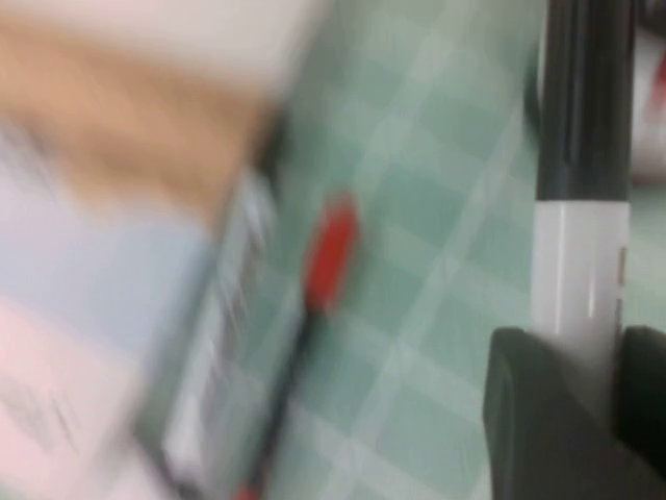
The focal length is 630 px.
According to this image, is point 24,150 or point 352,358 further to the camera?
point 24,150

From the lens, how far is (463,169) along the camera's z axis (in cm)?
27.2

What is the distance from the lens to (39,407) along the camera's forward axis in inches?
9.96

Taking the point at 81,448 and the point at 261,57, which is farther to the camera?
the point at 261,57

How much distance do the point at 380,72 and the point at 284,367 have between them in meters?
0.140

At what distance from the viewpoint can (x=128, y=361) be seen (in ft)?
0.836

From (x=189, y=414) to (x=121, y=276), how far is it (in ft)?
0.217

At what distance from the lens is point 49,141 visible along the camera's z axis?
0.289 meters

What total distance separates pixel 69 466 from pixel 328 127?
0.176m

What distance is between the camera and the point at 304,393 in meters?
0.250

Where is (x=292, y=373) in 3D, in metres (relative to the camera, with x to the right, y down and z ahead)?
(-0.013, 0.047, 0.252)

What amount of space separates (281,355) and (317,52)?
0.142 metres

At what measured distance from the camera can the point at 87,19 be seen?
301 millimetres

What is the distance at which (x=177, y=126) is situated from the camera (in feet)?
0.924

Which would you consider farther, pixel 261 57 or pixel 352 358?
pixel 261 57

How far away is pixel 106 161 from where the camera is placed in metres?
0.282

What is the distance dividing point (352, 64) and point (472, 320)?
0.130 m

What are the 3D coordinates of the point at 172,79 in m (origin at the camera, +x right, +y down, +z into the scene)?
(-0.070, -0.081, 0.289)

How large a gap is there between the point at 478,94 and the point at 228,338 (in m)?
0.152

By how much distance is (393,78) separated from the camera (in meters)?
0.287

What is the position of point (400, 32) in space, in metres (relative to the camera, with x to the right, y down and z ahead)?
(0.035, -0.104, 0.292)
